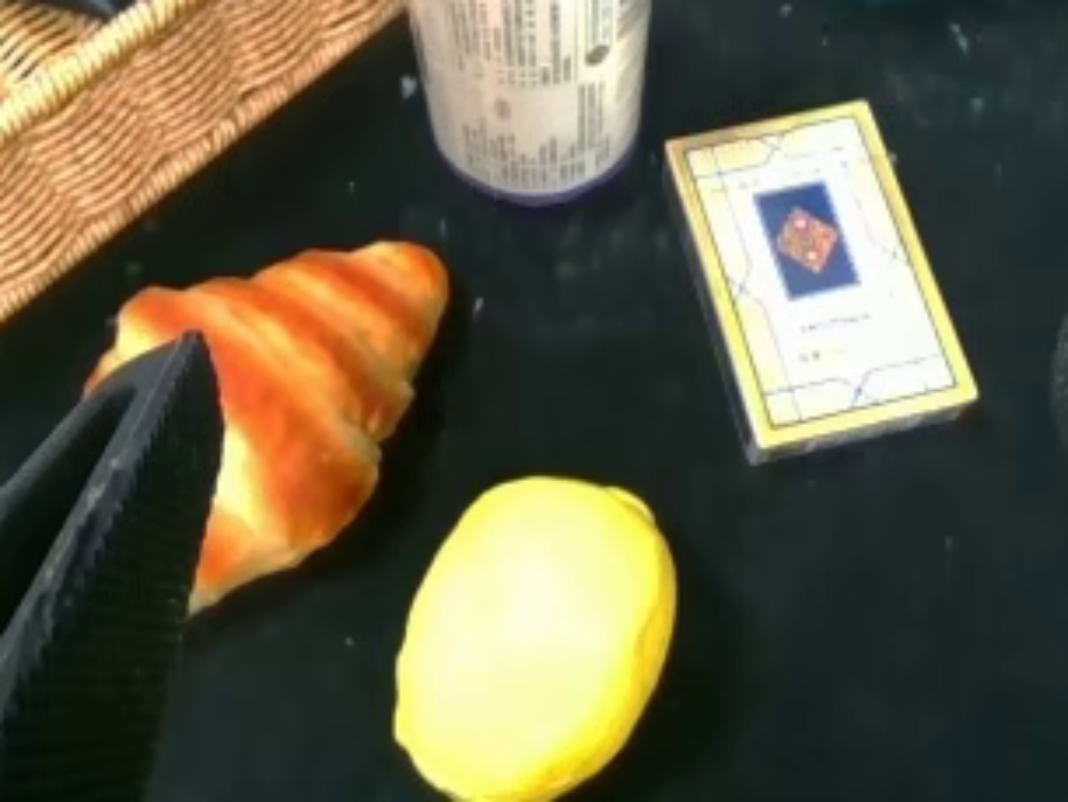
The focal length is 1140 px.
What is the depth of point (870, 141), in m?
0.330
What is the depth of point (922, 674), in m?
0.292
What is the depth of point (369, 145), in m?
0.355
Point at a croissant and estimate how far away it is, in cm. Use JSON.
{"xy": [323, 327], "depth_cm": 29.3}
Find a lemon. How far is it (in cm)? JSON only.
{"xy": [541, 625], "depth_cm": 24.7}
